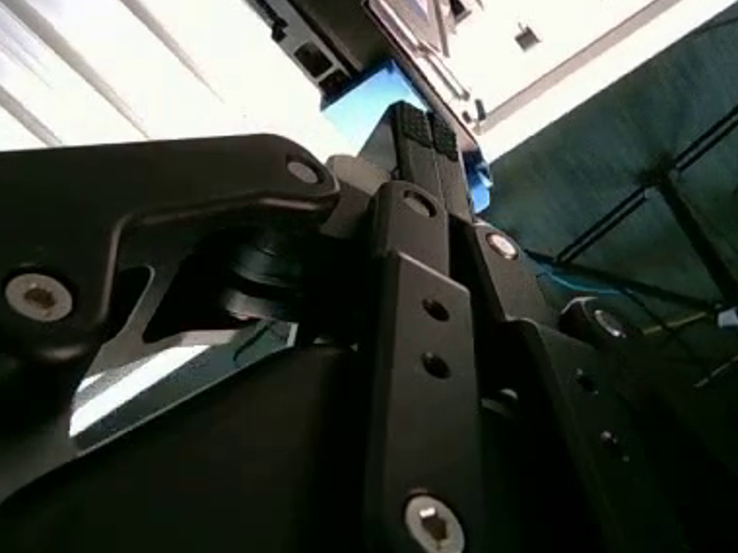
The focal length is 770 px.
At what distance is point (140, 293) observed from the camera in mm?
98

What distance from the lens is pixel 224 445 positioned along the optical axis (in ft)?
0.241

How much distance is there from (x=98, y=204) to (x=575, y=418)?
60 mm

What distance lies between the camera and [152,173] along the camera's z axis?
0.098 m

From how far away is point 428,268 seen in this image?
105mm

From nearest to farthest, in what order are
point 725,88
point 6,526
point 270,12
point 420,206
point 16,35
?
point 6,526 → point 420,206 → point 270,12 → point 16,35 → point 725,88

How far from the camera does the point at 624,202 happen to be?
1329 millimetres

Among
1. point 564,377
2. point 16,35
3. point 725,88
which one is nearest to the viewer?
point 564,377

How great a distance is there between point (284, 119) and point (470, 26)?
0.306ft

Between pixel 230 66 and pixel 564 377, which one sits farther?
pixel 230 66

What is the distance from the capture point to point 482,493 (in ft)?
0.248

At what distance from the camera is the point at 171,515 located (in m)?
0.065

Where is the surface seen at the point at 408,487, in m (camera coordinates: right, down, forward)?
(0.004, 0.019, 0.071)

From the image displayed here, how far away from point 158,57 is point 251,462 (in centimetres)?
29.1

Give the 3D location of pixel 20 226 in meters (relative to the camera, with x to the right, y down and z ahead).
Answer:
(-0.037, -0.005, 0.081)

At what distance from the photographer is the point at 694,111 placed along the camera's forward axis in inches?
48.61

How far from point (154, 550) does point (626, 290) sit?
1190mm

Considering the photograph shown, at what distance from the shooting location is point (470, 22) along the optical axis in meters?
0.320

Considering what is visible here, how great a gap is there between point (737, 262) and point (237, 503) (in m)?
1.505

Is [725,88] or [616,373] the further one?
[725,88]

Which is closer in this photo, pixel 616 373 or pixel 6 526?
pixel 6 526

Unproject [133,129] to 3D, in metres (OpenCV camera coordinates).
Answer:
(-0.109, -0.069, 0.350)

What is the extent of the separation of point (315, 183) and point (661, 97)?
1.234m
